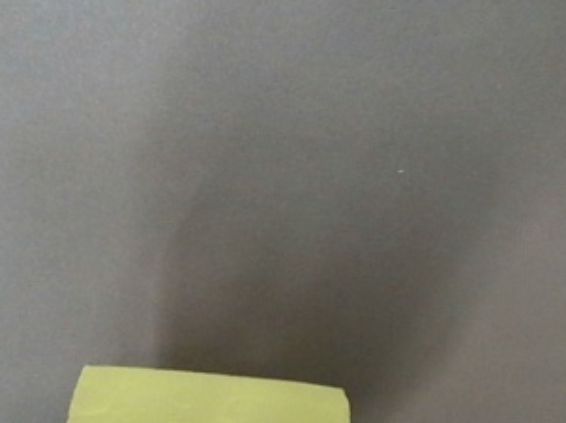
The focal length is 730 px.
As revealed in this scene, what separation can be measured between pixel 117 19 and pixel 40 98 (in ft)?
0.094

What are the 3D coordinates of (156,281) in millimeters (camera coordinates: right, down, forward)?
(-35, 20, 201)

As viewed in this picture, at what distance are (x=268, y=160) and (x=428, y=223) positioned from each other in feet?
0.163

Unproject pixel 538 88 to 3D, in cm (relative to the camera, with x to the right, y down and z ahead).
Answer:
(7.1, -3.4, 20.5)

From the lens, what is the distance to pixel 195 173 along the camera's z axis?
0.644 feet

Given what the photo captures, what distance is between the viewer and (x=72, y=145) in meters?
0.190

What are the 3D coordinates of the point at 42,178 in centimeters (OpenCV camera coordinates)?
(-6.4, -0.9, 19.1)

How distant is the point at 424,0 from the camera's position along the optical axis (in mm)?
195

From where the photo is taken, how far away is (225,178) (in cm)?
19.8

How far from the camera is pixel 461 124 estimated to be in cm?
20.4

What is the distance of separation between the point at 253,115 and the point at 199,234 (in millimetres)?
36

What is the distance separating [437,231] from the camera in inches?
8.25

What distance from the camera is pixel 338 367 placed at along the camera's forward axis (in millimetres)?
214

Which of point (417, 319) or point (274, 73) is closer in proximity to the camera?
point (274, 73)

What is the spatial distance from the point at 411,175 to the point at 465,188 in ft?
0.054

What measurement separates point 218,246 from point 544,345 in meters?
0.104

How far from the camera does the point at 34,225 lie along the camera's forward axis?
0.634 feet

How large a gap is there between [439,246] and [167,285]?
0.257 ft

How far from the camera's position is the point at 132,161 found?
0.193 m
